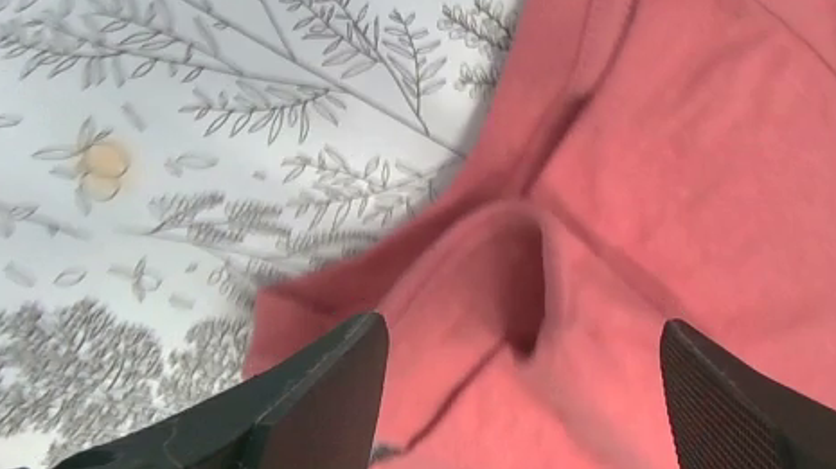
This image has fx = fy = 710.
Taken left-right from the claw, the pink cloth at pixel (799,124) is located 8.9 cm right.
